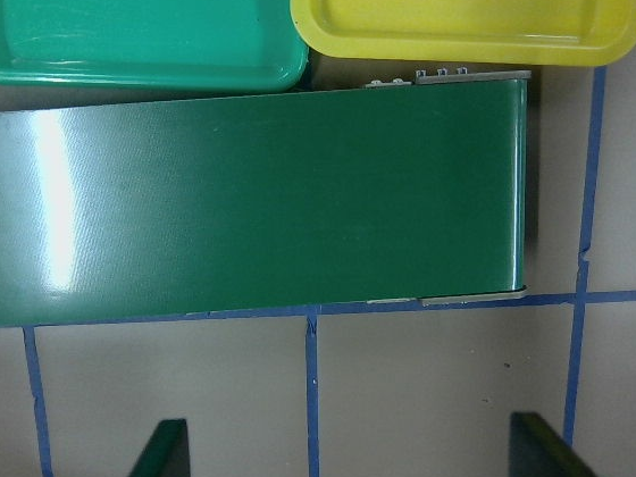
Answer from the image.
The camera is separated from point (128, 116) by 35.1 centimeters.
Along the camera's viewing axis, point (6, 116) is 34.7 centimeters out.
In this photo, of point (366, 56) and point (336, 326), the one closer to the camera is point (366, 56).
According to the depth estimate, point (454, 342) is 47.2 centimeters from the camera.
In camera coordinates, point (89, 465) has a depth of 48.2 centimeters.
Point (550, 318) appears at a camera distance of 47.2 centimeters.
